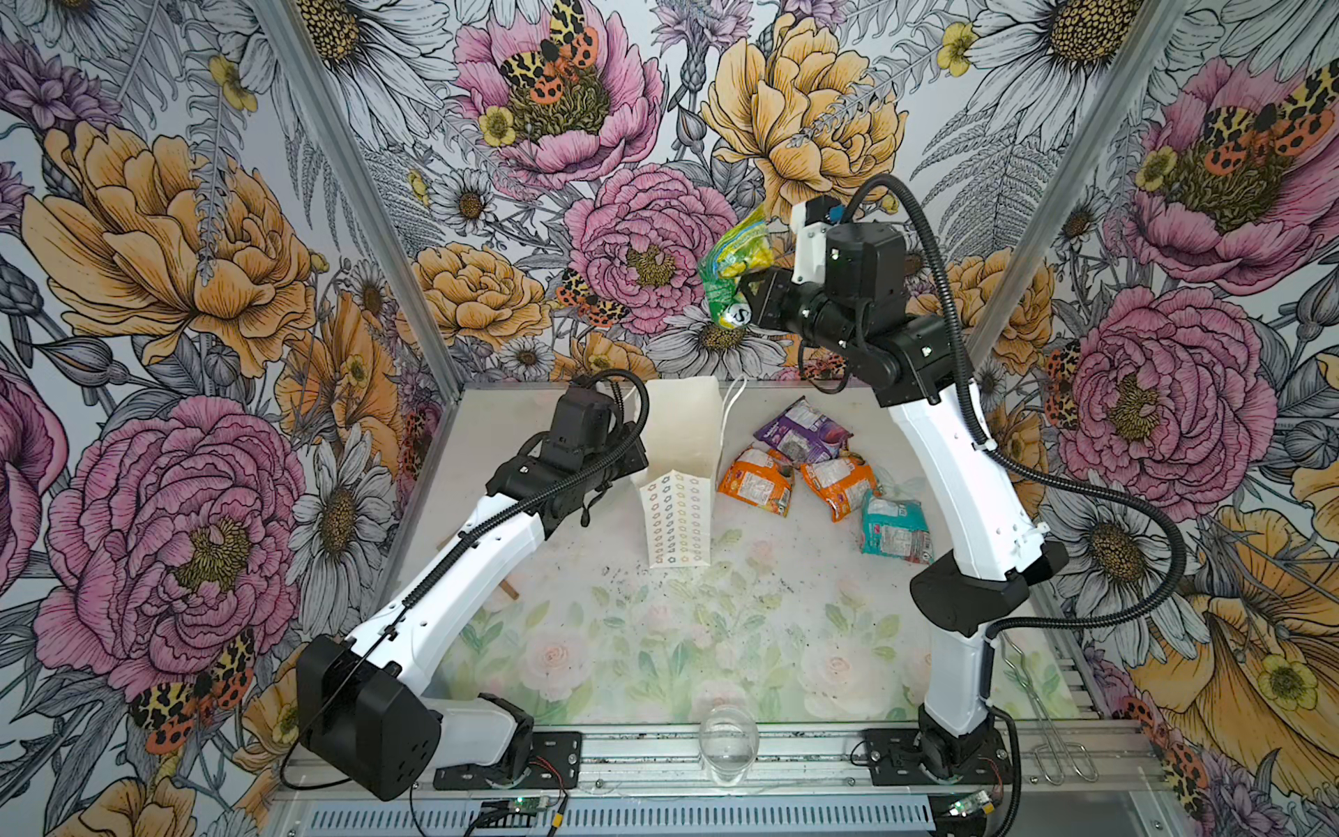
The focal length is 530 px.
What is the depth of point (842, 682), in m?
0.829
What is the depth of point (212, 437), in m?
0.634
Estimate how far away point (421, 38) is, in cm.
76.1
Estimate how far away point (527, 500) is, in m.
0.525
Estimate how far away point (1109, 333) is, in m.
0.840
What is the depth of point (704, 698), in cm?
80.9
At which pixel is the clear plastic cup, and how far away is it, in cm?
(729, 737), 78.6 cm
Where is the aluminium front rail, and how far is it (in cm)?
(1043, 755), 77.2 cm
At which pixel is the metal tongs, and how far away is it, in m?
(1048, 758), 0.764 m
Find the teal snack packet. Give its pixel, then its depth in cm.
(886, 529), 95.0 cm
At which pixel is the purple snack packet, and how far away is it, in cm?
(803, 434), 105.4 cm
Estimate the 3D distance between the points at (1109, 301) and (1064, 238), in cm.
16.8
